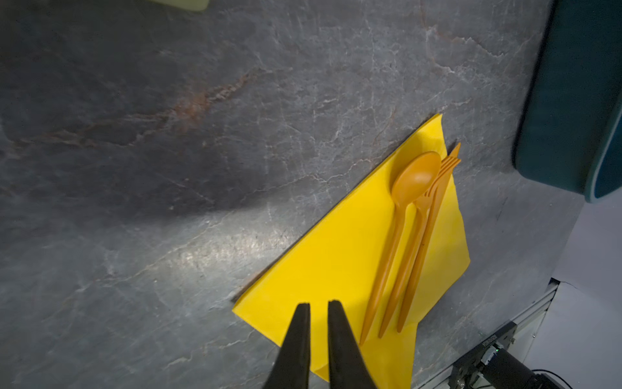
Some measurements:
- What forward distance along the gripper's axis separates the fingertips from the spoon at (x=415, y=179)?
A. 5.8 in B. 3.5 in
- B. 3.5 in
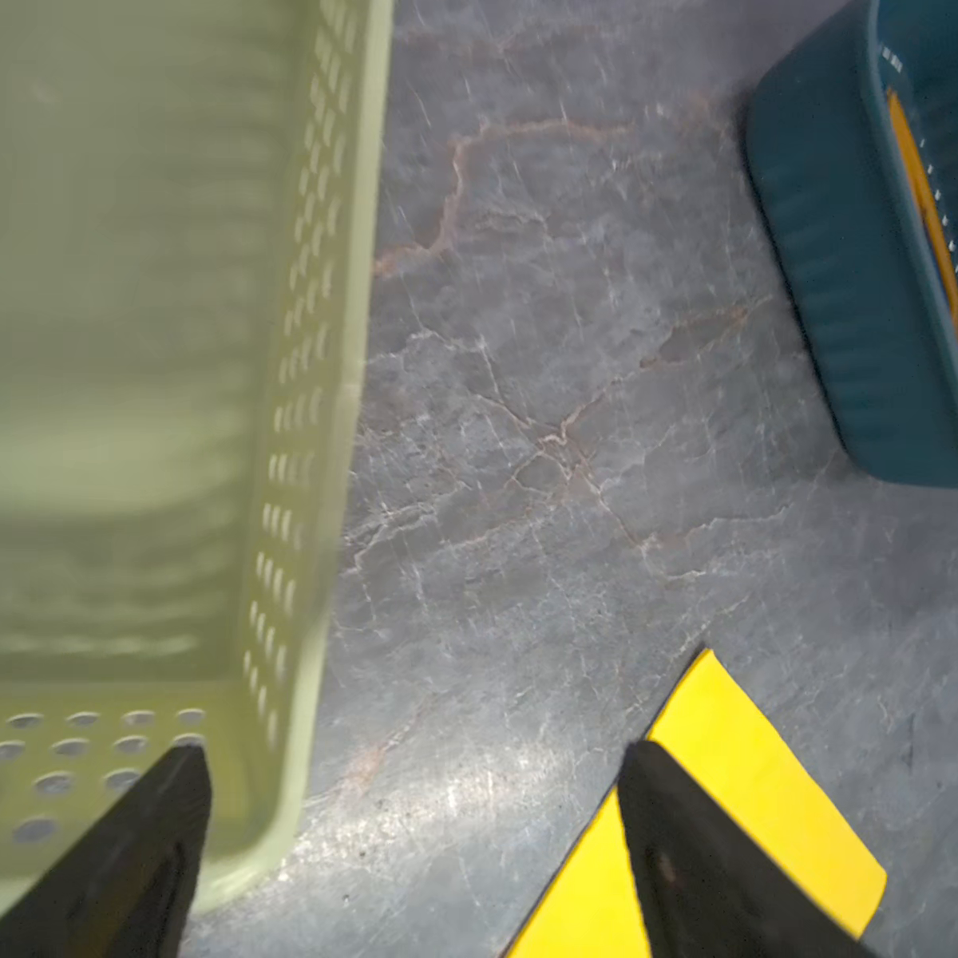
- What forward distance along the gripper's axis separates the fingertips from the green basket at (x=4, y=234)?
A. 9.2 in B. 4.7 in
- B. 4.7 in
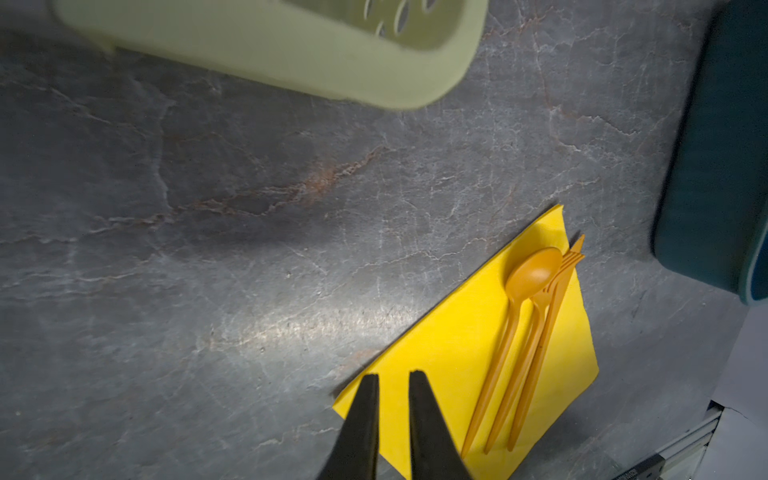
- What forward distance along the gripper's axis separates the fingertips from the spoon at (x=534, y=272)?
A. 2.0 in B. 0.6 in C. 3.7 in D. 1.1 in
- C. 3.7 in
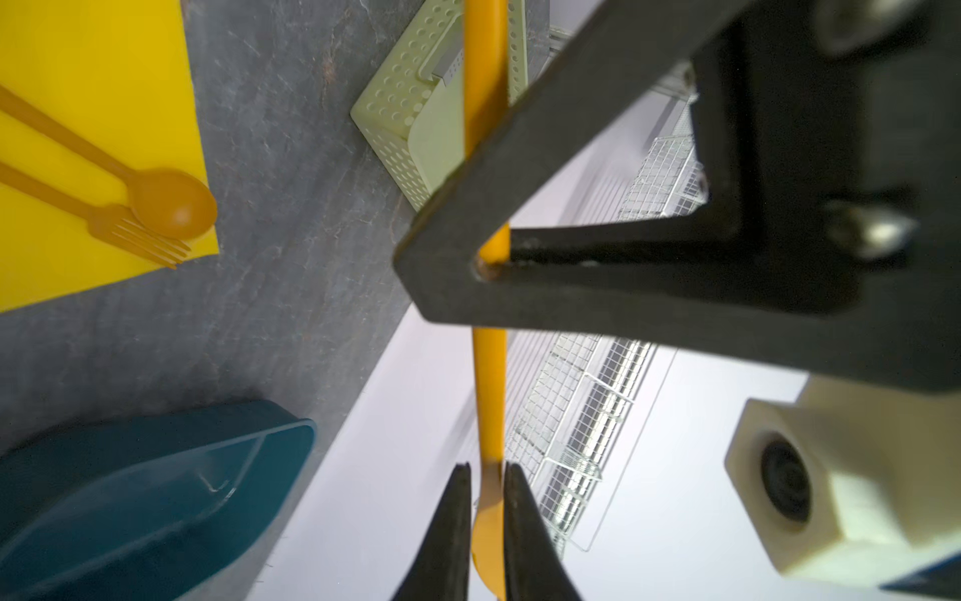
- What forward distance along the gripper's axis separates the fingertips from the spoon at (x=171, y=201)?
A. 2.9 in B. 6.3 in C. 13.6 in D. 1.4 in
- B. 6.3 in
